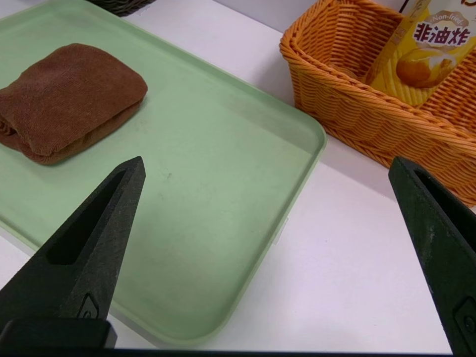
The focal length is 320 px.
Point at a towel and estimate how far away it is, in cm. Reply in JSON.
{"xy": [62, 99], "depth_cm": 25.2}
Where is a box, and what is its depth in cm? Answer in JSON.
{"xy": [434, 44], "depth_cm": 27.9}
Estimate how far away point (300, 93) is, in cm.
34.1
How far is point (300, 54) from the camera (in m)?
0.295
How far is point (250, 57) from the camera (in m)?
0.432
